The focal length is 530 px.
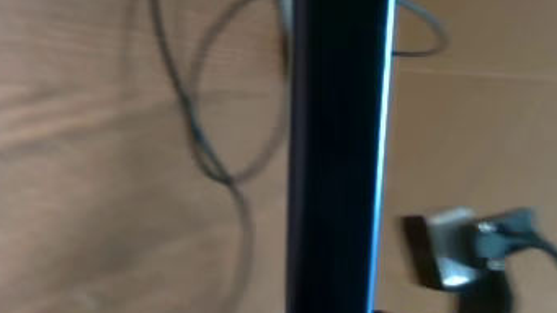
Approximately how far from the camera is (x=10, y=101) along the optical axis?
27.5 cm

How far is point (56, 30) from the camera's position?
0.971 feet

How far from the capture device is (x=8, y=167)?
277 mm

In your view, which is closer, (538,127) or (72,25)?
(72,25)

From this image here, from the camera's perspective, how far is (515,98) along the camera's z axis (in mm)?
896

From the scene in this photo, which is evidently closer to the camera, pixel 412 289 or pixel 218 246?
pixel 218 246

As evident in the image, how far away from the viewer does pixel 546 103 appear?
0.875m

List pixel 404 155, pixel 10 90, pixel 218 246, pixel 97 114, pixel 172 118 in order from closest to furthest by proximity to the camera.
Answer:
pixel 10 90 → pixel 97 114 → pixel 172 118 → pixel 218 246 → pixel 404 155

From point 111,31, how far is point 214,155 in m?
0.149

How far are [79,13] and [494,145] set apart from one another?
2.578 ft

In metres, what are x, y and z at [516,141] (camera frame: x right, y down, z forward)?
(0.411, -0.026, 0.901)

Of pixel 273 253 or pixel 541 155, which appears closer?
pixel 273 253

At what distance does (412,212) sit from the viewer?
3.257ft

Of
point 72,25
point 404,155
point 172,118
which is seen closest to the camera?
point 72,25

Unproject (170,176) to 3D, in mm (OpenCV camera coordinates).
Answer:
(-80, 16, 401)

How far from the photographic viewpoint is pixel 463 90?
93.4 centimetres

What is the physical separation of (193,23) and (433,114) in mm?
653

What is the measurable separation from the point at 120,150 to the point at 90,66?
5.8cm

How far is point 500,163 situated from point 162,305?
0.707 metres

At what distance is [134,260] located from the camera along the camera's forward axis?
0.373 m

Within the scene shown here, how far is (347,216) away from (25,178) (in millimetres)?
271

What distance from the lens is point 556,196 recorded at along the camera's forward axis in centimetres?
88.2

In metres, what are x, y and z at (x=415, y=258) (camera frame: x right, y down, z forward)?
(0.073, 0.054, 0.276)
